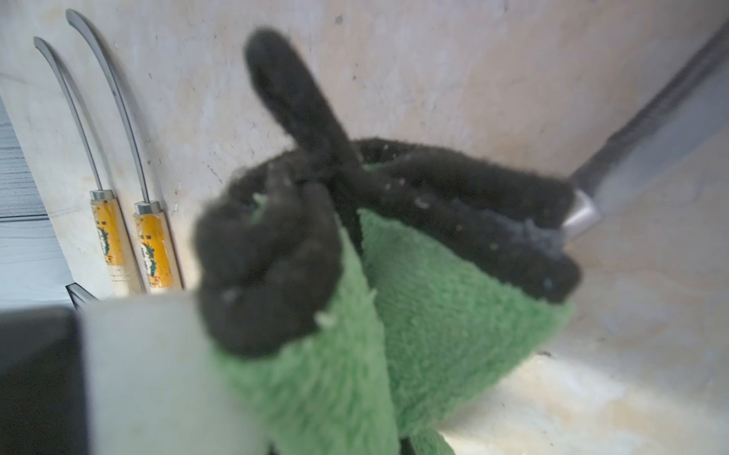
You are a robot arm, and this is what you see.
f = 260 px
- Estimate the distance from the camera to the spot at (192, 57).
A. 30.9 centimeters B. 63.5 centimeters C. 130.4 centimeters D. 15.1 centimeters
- D. 15.1 centimeters
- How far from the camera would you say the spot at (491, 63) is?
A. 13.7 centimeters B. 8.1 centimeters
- B. 8.1 centimeters
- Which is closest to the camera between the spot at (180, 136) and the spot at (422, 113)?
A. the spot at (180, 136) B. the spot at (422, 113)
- B. the spot at (422, 113)
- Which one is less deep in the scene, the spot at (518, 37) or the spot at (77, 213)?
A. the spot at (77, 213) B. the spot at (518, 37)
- B. the spot at (518, 37)
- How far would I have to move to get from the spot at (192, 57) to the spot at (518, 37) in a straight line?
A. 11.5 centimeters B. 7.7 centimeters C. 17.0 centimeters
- C. 17.0 centimeters
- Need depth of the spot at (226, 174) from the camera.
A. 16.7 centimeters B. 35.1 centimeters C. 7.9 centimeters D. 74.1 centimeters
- A. 16.7 centimeters
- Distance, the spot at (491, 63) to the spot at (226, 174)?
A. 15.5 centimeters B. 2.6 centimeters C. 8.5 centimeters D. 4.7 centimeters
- A. 15.5 centimeters
